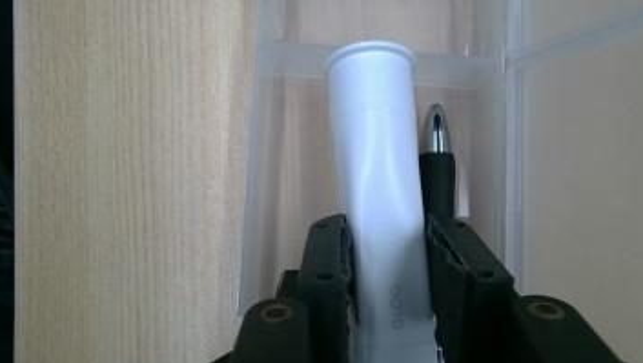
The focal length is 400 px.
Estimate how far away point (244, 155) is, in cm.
12.5
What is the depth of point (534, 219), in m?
0.13
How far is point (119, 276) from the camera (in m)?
0.12
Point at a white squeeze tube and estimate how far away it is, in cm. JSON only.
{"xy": [368, 68], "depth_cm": 9.0}
